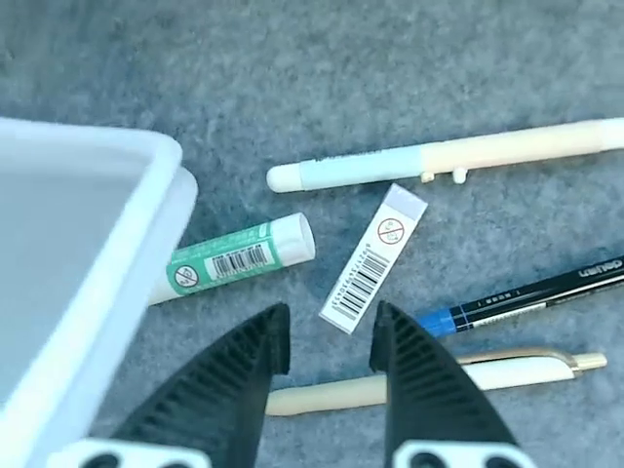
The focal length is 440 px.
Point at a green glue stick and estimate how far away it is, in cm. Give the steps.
Position in the image: (239, 257)
Opposite edges: (221, 236), (234, 281)
Size in the image = sqrt((234 - 221)^2 + (281 - 236)^2) = 47 px
Real size: about 1.9 cm
Depth = focal length * real size / size in the image = 440 * 1.9 / 47 = 17.8 cm
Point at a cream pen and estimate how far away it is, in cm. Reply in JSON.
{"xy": [512, 372], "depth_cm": 17.2}
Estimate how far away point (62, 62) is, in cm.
20.0
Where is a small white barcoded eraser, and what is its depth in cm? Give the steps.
Position in the image: (372, 257)
Opposite edges: (335, 325), (411, 193)
Size in the image = sqrt((411 - 335)^2 + (325 - 193)^2) = 152 px
Real size: about 6.0 cm
Depth = focal length * real size / size in the image = 440 * 6.0 / 152 = 17.4 cm
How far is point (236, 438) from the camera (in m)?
0.08
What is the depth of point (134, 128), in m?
0.20
